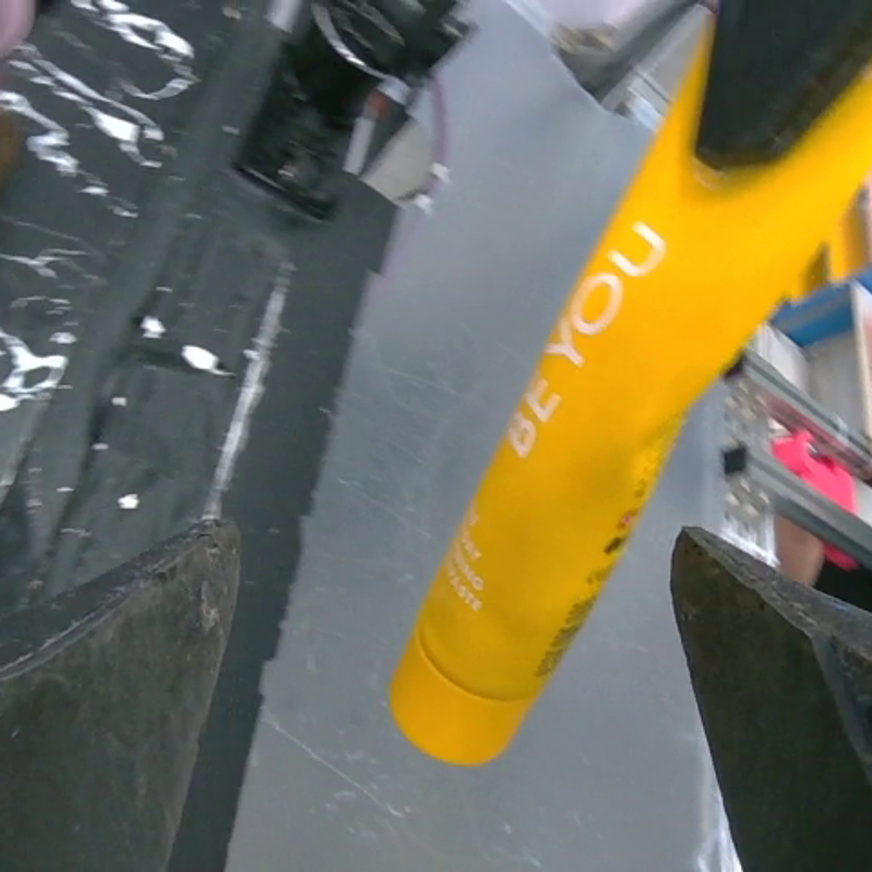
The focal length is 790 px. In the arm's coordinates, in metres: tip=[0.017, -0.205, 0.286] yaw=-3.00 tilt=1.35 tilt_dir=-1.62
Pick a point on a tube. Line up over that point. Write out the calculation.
Tube: pixel (711, 240)
Spot straight below the gripper: (451, 536)
Gap right in the picture ≈ -0.009 m, ignoring height (the point only appears right of the landing spot because of the viewpoint)
Gap up in the picture ≈ 0.024 m
Picture right, in the arm's axes = (cos(yaw), sin(yaw)) = (cos(-3.00), sin(-3.00)) = (-0.990, -0.141)
Picture up, in the arm's axes = (-sin(yaw), cos(yaw)) = (0.141, -0.990)
Move = gap right × picture right + gap up × picture up = -0.009 × (-0.990, -0.141) + 0.024 × (0.141, -0.990) = (0.012, -0.022) m
New position = tip + move = (0.017, -0.205) + (0.012, -0.022) = (0.029, -0.227) m
Length of the move = √(0.012² + (-0.022)²) = 0.025 m
Lined up before moving (within 0.02 m)? 0.025 ≥ 0.02, so no
